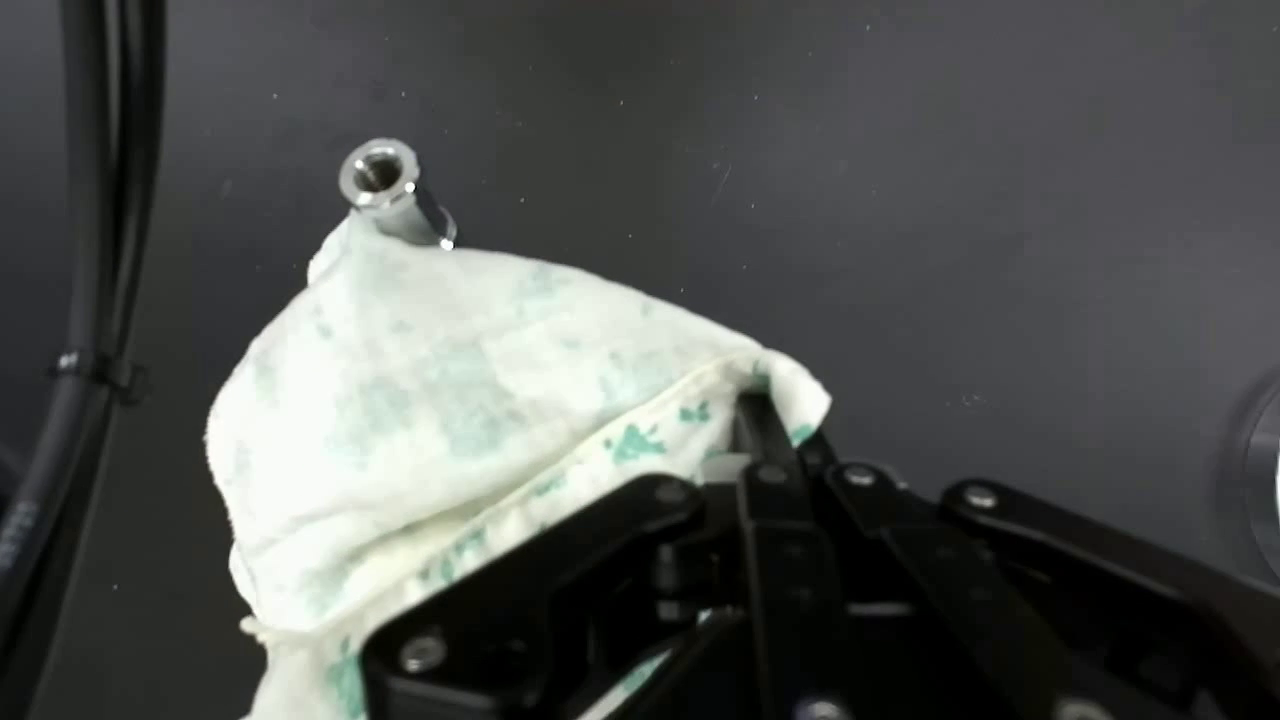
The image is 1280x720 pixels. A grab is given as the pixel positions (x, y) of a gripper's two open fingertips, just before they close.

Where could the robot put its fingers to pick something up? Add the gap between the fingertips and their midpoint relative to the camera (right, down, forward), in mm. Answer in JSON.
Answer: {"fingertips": [[366, 275], [474, 151]], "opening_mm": 37, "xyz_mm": [-51, -34, 166]}

